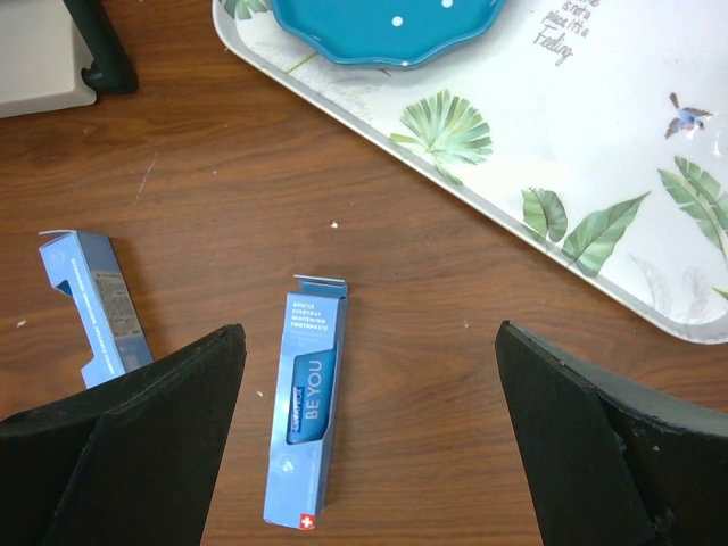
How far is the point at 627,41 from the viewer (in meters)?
0.30

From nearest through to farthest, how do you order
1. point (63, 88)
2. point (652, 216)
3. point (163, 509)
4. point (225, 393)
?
1. point (163, 509)
2. point (225, 393)
3. point (652, 216)
4. point (63, 88)

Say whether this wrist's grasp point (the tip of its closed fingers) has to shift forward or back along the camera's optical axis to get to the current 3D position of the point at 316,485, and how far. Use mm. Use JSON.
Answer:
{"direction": "forward", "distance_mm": 150}

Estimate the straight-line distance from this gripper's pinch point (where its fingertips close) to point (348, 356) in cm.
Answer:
18.7

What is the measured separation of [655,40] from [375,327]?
278 millimetres

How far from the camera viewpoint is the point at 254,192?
343 millimetres

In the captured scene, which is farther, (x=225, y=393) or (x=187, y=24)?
(x=187, y=24)

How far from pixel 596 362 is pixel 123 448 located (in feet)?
1.01

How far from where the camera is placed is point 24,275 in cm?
36.7

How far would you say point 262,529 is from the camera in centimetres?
33.8

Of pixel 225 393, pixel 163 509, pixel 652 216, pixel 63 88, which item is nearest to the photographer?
pixel 163 509

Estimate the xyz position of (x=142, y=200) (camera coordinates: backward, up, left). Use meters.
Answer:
(-0.355, 0.063, 0.184)

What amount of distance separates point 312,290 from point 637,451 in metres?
0.26

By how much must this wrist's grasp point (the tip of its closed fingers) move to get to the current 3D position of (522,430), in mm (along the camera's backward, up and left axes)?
(25, -24, -43)

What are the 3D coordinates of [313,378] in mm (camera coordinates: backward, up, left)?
(-309, -68, 41)

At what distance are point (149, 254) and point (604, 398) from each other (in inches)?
13.84

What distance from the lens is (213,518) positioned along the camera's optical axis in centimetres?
34.3

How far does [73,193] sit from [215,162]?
0.411ft

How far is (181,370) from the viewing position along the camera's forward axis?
0.10m

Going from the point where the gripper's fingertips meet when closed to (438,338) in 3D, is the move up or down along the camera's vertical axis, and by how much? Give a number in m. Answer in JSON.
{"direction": "down", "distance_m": 0.024}

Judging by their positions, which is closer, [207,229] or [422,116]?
[422,116]

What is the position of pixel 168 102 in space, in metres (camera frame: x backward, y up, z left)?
(-0.353, 0.141, 0.162)

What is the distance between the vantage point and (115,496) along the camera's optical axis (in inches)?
3.01

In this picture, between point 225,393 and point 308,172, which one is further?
point 308,172

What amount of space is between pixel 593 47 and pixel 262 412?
35.6 cm

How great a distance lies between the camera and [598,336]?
0.31 metres

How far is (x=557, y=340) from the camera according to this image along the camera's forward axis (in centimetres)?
31.4
